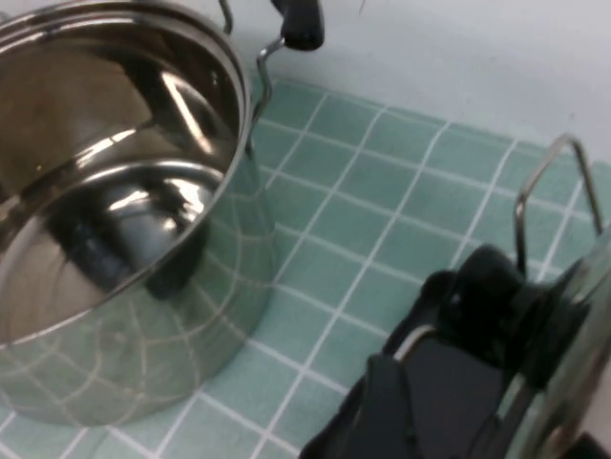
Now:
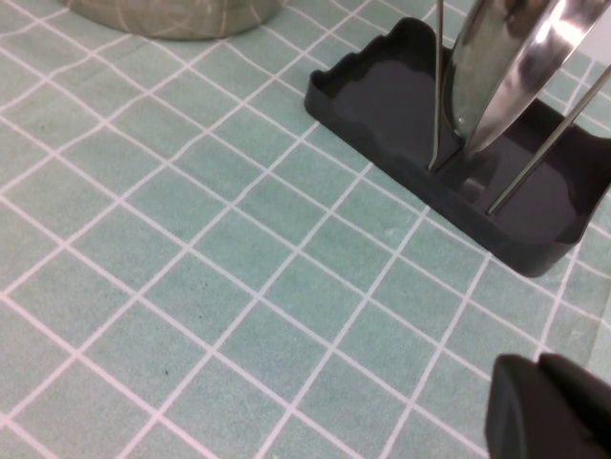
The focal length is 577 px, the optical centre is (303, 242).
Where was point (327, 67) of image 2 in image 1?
[338, 384]
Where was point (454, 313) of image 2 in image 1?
out of view
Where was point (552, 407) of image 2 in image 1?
on the gripper
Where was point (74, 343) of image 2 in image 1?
out of view
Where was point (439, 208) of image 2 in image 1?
out of view
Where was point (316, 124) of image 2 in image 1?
out of view
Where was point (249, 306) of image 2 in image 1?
out of view
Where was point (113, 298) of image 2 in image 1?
out of view
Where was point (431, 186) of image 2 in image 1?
out of view
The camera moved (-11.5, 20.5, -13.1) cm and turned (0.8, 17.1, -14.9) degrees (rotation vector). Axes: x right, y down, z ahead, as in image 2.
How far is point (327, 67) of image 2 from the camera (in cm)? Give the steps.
Same point in image 1: (338, 384)
Lens distortion: small
With the camera's turn undone = (338, 384) rotated by (-0.8, -17.1, 14.9) degrees = (124, 379)
Disparity in y = 379 - 67 = 312 px
Pixels from centre = 379 - 242 = 137 px
Depth = (focal length · move down - pixels from centre · move ahead) / disparity = (577 · 20.5 - 137 · (-13.1)) / 312 = (11828.5 - (-1794.7)) / 312 = 13623.2 / 312 = 43.7 cm
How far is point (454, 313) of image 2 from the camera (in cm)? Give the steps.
Same point in image 1: out of view, so can't triangulate
Depth by eye ≈ 32.8 cm
